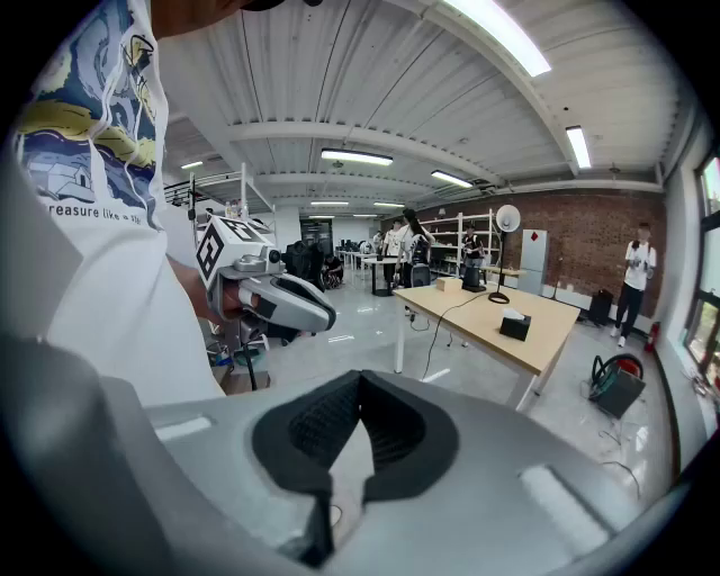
What's the depth to the surface at (338, 182)? Tell me briefly.
=> The surface at (338, 182) sits 408 cm from the camera.
Find out if the surface at (325, 199) is farther than 900 cm from the camera
Yes or no?
=> no
Could you check if the surface at (311, 201) is closer to the camera than 680 cm? Yes or no?
=> yes
The surface at (458, 141) — depth? Tell me briefly.
=> The distance from the camera to the surface at (458, 141) is 212 cm.
The surface at (277, 284) is how far from the camera? Tell me briefly.
=> From the viewpoint of this photo, the surface at (277, 284) is 19 cm away.
Distance of the surface at (325, 199) relative to the surface at (458, 141)? Tell me briefly.
=> The distance separating the surface at (458, 141) and the surface at (325, 199) is roughly 407 cm.
